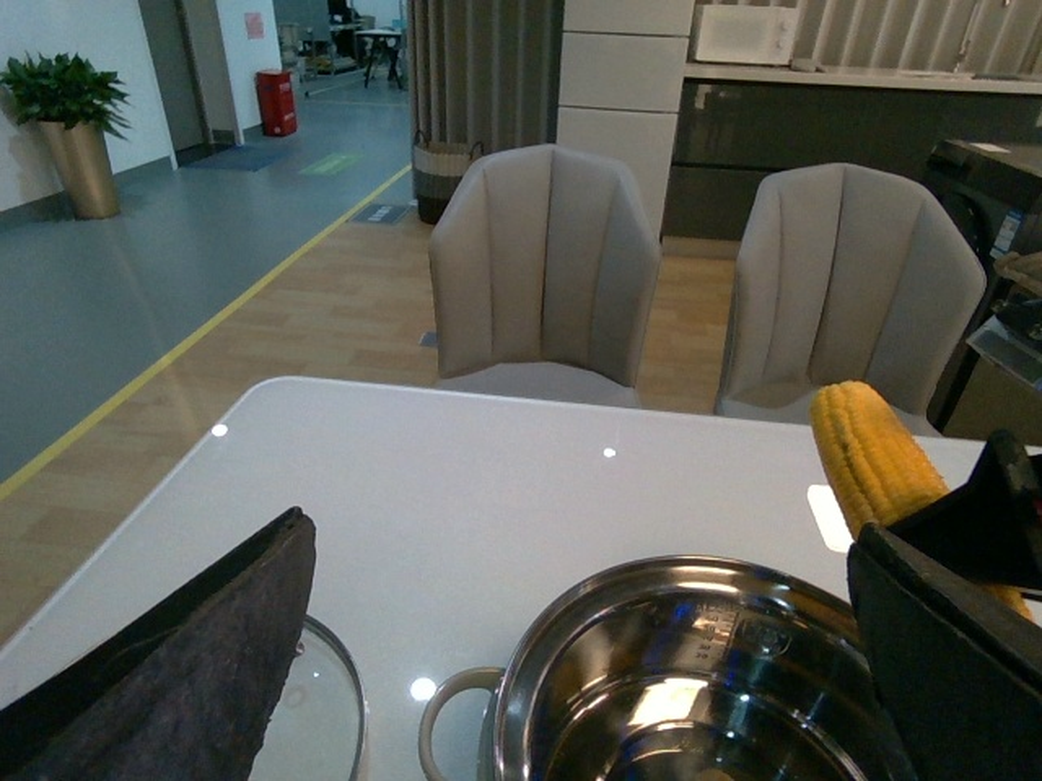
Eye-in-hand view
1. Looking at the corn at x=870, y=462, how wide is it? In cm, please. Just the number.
3.8
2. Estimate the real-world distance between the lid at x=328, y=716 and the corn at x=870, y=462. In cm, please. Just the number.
38.4
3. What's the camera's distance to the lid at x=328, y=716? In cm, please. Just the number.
44.9
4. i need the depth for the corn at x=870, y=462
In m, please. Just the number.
0.276
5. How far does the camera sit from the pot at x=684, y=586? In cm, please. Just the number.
37.9
